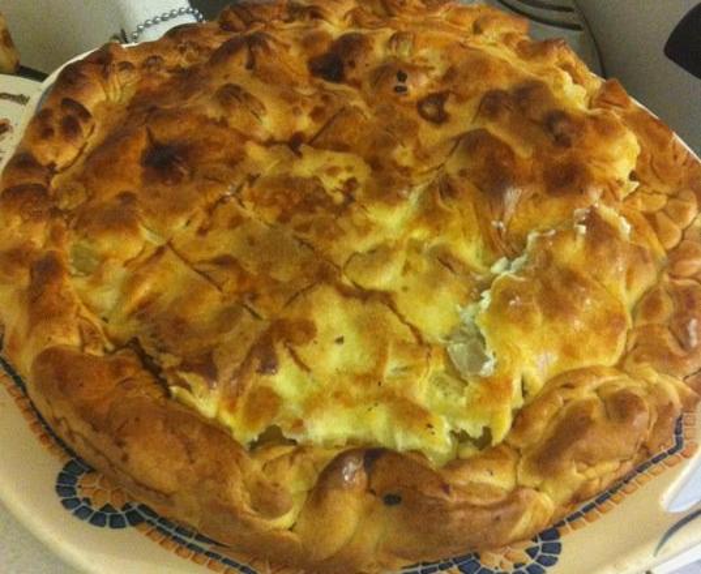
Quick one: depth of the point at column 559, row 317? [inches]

27.4

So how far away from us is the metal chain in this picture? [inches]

35.1

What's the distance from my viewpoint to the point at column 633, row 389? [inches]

26.7

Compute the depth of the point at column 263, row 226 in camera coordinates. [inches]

28.6

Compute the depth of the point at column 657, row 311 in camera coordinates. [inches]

27.9

